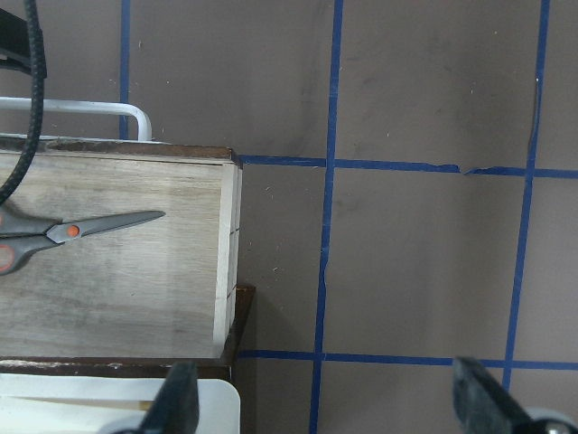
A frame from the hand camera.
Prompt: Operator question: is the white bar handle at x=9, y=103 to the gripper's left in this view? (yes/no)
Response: yes

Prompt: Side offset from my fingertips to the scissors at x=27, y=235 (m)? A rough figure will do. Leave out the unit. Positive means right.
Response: -0.25

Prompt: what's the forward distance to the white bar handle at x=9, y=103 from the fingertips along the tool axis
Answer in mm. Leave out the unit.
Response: 194

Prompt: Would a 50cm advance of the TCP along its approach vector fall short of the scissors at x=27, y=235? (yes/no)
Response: no

